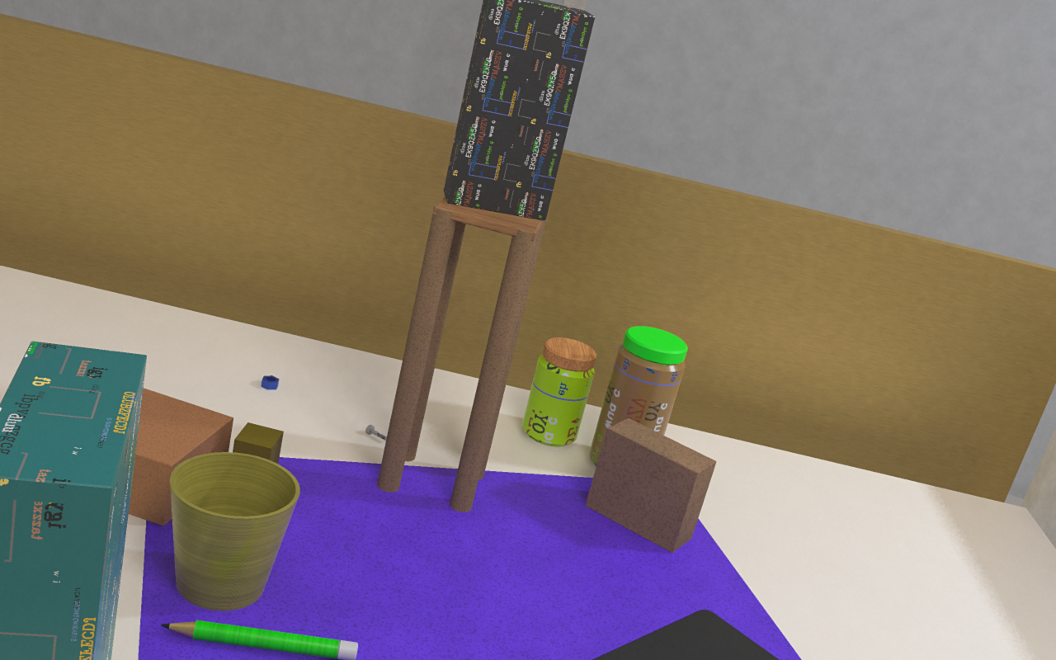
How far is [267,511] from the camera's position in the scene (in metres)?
0.844

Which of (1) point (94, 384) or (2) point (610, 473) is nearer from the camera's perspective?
(1) point (94, 384)

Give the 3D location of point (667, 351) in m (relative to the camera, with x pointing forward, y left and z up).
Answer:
(1.088, -0.135, -0.021)

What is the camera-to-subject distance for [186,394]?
3.593ft

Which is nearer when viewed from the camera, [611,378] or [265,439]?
[265,439]

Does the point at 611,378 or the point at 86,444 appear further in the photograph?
the point at 611,378

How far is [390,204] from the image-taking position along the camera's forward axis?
1321 millimetres

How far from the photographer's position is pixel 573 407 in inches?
45.48

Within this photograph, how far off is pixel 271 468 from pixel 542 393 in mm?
377

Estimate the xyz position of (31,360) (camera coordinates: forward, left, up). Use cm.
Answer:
(62.1, 27.5, -1.7)

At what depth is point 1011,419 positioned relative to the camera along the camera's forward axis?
1367 mm

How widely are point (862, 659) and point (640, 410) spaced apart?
0.309 metres

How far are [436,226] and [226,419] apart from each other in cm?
24.4

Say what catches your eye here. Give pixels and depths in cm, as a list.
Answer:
- jar [642, 382]: 109.6 cm

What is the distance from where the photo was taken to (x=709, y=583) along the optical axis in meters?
0.991

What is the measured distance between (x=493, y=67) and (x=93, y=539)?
0.512 m

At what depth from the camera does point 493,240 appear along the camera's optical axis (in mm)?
1329

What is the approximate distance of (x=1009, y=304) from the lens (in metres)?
1.318
